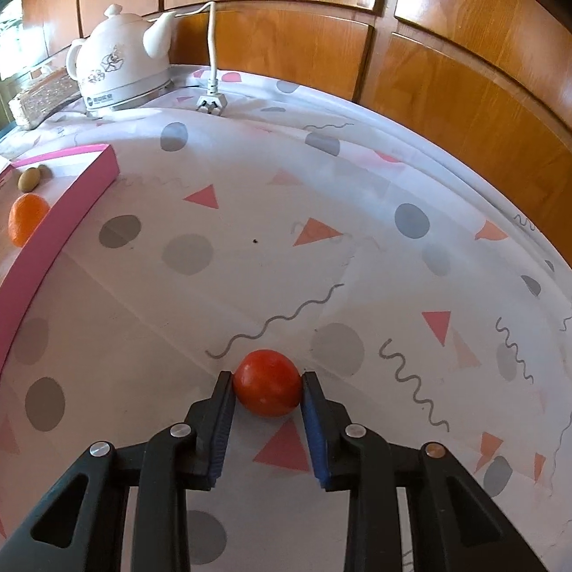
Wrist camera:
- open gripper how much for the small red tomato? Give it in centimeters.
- Approx. 2.8 centimetres
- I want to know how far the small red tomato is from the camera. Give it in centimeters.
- Approx. 10.4 centimetres
